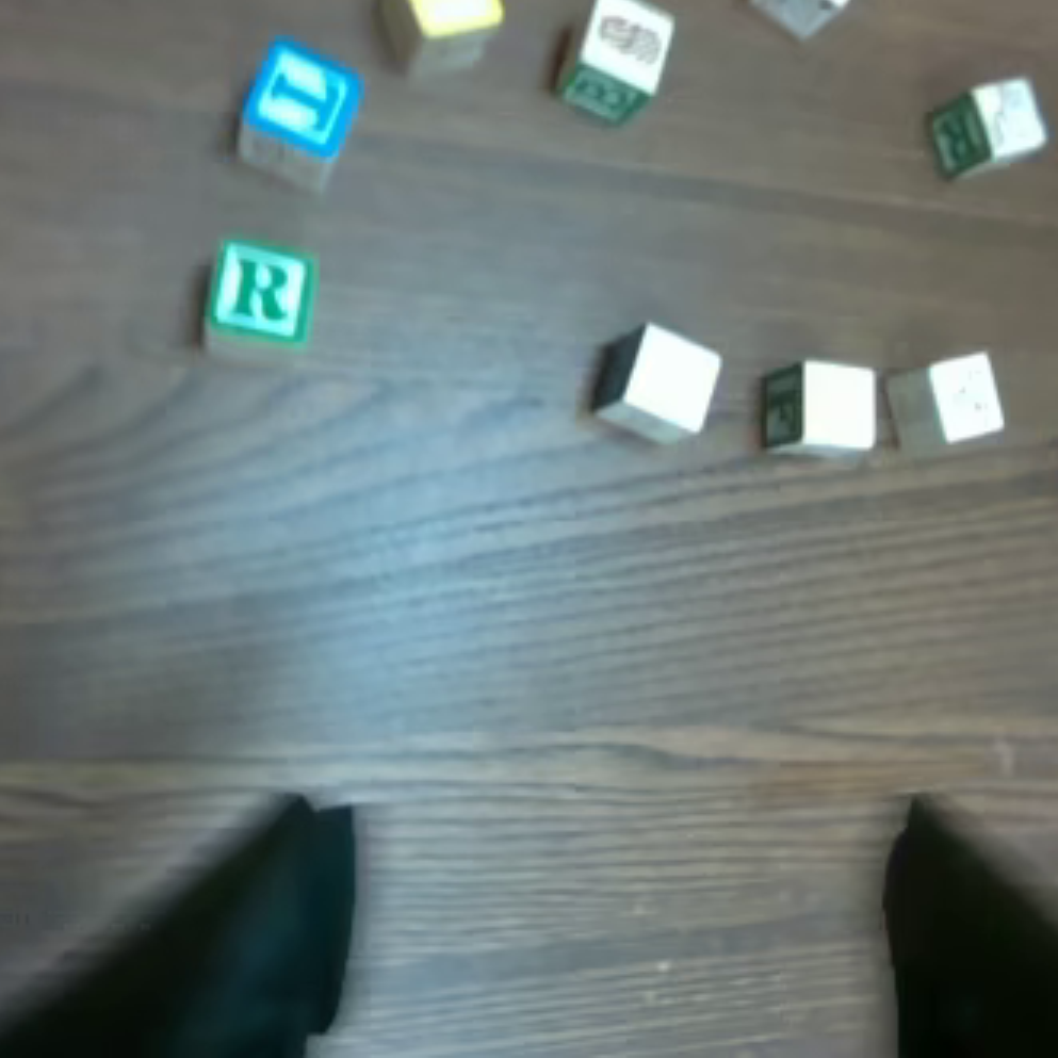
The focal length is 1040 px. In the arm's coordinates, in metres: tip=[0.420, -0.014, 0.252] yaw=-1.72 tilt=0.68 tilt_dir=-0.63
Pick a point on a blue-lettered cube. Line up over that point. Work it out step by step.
Blue-lettered cube: at (302, 100)
Where the gripper would land: (286, 688)
Gap right in the picture ≈ -0.007 m
Gap up in the picture ≈ 0.184 m
Picture right, in the arm's axes = (cos(yaw), sin(yaw)) = (cos(-1.72), sin(-1.72)) = (-0.149, -0.989)
Picture up, in the arm's axes = (-sin(yaw), cos(yaw)) = (0.989, -0.149)
Move = gap right × picture right + gap up × picture up = -0.007 × (-0.149, -0.989) + 0.184 × (0.989, -0.149) = (0.183, -0.020) m
Goal = tip + move = (0.420, -0.014) + (0.183, -0.020) = (0.603, -0.034) m
Distance to move = √(0.183² + (-0.020)²) = 0.184 m
Lined up before the move (within 0.02 m)? 0.184 ≥ 0.02, so no
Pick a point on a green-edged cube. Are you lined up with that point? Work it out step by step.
Green-edged cube: at (266, 276)
Where the gripper would land: (286, 688)
Gap right in the picture ≈ -0.015 m
Gap up in the picture ≈ 0.126 m
Picture right, in the arm's axes = (cos(yaw), sin(yaw)) = (cos(-1.72), sin(-1.72)) = (-0.149, -0.989)
Picture up, in the arm's axes = (-sin(yaw), cos(yaw)) = (0.989, -0.149)
Move = gap right × picture right + gap up × picture up = -0.015 × (-0.149, -0.989) + 0.126 × (0.989, -0.149) = (0.127, -0.004) m
Goal = tip + move = (0.420, -0.014) + (0.127, -0.004) = (0.547, -0.018) m
Distance to move = √(0.127² + (-0.004)²) = 0.127 m
Lined up (within 0.02 m)? 0.127 ≥ 0.02, so no
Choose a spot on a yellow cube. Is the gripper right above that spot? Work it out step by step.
Yellow cube: at (442, 7)
Where the gripper would land: (286, 688)
Gap right in the picture ≈ 0.036 m
Gap up in the picture ≈ 0.225 m
Picture right, in the arm's axes = (cos(yaw), sin(yaw)) = (cos(-1.72), sin(-1.72)) = (-0.149, -0.989)
Picture up, in the arm's axes = (-sin(yaw), cos(yaw)) = (0.989, -0.149)
Move = gap right × picture right + gap up × picture up = 0.036 × (-0.149, -0.989) + 0.225 × (0.989, -0.149) = (0.217, -0.069) m
Goal = tip + move = (0.420, -0.014) + (0.217, -0.069) = (0.637, -0.083) m
Distance to move = √(0.217² + (-0.069)²) = 0.228 m
Lined up (within 0.02 m)? 0.228 ≥ 0.02, so no
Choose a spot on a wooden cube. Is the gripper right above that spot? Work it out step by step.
Wooden cube: at (656, 385)
Where the gripper would land: (286, 688)
Gap right in the picture ≈ 0.117 m
Gap up in the picture ≈ 0.105 m
Picture right, in the arm's axes = (cos(yaw), sin(yaw)) = (cos(-1.72), sin(-1.72)) = (-0.149, -0.989)
Picture up, in the arm's axes = (-sin(yaw), cos(yaw)) = (0.989, -0.149)
Move = gap right × picture right + gap up × picture up = 0.117 × (-0.149, -0.989) + 0.105 × (0.989, -0.149) = (0.086, -0.131) m
Goal = tip + move = (0.420, -0.014) + (0.086, -0.131) = (0.506, -0.145) m
Distance to move = √(0.086² + (-0.131)²) = 0.157 m
Lined up (within 0.02 m)? 0.157 ≥ 0.02, so no
